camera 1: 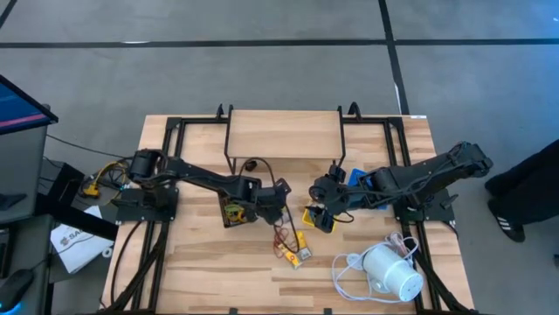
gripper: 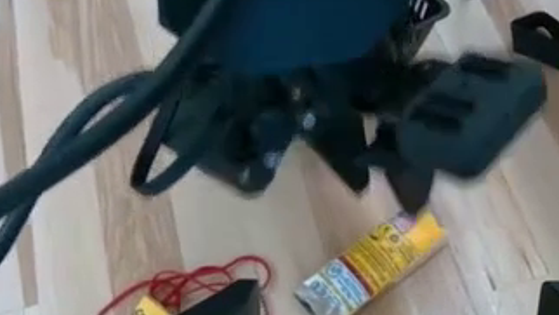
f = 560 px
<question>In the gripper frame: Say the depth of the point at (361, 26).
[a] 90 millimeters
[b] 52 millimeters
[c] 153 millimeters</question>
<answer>c</answer>
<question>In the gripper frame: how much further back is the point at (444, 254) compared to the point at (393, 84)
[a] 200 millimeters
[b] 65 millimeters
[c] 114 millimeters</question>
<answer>c</answer>
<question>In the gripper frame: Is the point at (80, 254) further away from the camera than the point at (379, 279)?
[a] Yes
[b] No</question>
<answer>a</answer>
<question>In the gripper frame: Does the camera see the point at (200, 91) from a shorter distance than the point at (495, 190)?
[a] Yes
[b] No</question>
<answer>a</answer>
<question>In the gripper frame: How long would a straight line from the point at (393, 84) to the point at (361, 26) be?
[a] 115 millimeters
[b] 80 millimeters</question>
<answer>b</answer>
